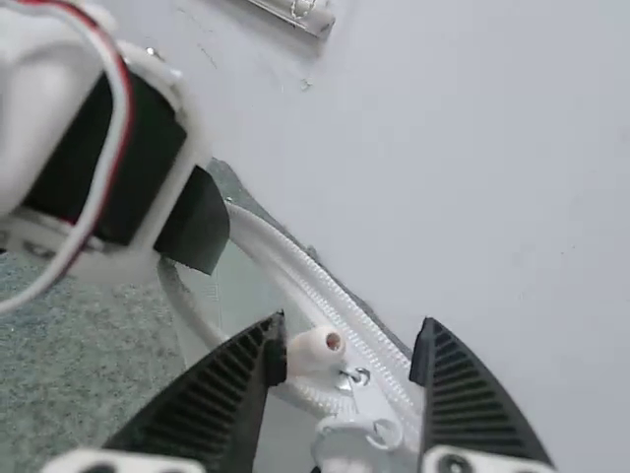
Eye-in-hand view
**Question:** Which object has the greater depth, pixel (116, 393) or pixel (201, 79)?
**Answer:** pixel (201, 79)

**Question:** Looking at this photo, what's the depth of pixel (466, 279) in cm?
**Answer:** 45.4

**Question:** How far into the scene is pixel (441, 89), counting from the camera in cm?
**Answer:** 45.3

**Question:** What's the depth to pixel (71, 443) in cm?
**Answer:** 24.8

**Question:** How far back from the lens is pixel (296, 83) in cm?
**Answer:** 54.9

**Question:** Tell me the distance between the camera and pixel (271, 92). Give it in cm.
**Answer:** 57.9

